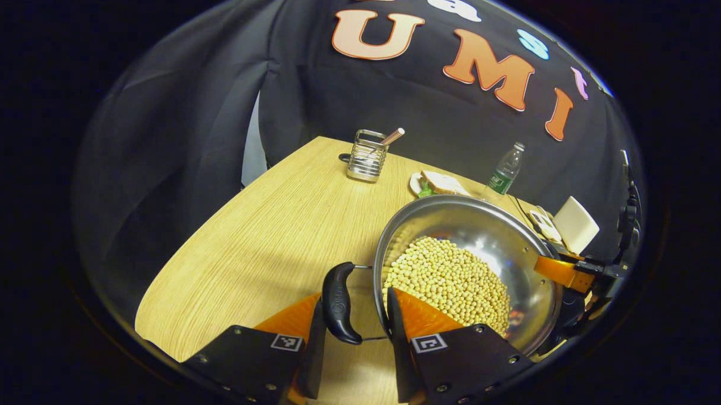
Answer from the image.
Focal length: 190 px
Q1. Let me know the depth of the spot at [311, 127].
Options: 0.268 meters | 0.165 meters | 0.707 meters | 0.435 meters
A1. 0.707 meters

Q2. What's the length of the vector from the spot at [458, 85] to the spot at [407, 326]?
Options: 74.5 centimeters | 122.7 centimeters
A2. 74.5 centimeters

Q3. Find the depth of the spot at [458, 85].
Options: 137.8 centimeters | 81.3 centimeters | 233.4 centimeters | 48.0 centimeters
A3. 48.0 centimeters

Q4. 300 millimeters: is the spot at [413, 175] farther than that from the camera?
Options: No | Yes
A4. Yes

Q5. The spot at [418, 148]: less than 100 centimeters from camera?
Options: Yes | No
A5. Yes

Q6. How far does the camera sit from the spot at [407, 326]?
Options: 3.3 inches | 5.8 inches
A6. 3.3 inches

